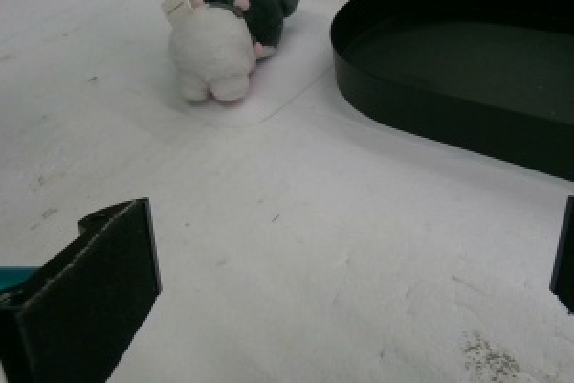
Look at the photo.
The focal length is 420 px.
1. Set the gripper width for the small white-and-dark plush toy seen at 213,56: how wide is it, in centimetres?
approximately 4.9 centimetres
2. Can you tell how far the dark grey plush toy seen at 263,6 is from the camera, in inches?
approximately 10.9 inches
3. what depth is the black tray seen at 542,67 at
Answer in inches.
approximately 9.8 inches
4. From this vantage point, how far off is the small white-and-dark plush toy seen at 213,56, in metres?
approximately 0.241 metres
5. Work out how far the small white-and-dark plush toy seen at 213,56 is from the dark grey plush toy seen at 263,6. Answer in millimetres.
approximately 62 millimetres
